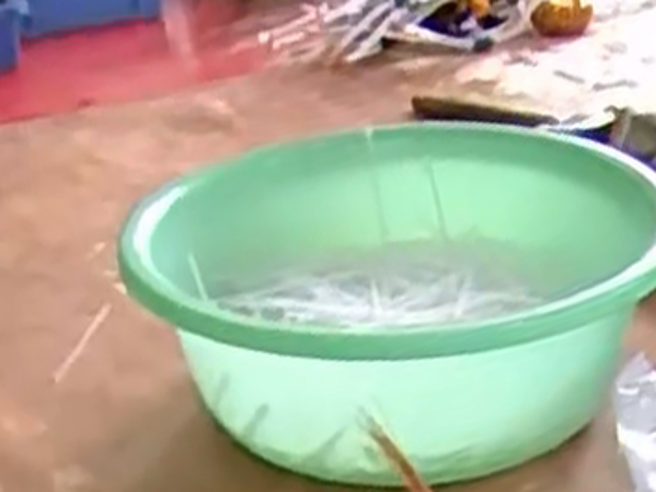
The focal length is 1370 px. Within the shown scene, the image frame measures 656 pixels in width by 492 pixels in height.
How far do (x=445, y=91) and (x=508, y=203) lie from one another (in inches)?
21.92

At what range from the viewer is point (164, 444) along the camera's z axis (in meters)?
0.811

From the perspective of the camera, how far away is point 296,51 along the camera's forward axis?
4.997 ft

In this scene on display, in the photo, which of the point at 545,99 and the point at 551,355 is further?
the point at 545,99

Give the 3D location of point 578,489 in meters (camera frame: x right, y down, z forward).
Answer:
(0.134, 0.130, 0.724)

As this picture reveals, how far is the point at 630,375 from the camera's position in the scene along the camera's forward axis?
2.340 feet

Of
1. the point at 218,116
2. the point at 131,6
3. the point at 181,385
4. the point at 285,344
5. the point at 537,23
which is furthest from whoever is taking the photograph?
the point at 131,6

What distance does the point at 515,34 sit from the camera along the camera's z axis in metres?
1.579

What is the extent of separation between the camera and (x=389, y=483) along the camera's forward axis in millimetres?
730

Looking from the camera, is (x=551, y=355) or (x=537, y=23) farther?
(x=537, y=23)

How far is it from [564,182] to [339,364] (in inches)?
10.70

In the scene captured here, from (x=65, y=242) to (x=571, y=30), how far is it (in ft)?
2.317

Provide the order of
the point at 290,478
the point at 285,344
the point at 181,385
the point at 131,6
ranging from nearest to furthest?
the point at 285,344, the point at 290,478, the point at 181,385, the point at 131,6

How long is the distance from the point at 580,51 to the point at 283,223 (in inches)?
27.00

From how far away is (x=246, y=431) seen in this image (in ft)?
2.444

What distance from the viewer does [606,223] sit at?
814mm

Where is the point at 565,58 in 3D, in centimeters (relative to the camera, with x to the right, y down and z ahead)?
(25.4, -20.1, 145.0)

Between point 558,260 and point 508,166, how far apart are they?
0.096 metres

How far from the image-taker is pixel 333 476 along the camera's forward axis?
28.92 inches

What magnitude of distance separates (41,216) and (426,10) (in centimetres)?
55.1

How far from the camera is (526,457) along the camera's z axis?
0.743 metres

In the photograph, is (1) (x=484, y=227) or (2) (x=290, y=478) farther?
(1) (x=484, y=227)

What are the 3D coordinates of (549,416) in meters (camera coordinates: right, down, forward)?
(0.118, 0.092, 0.726)
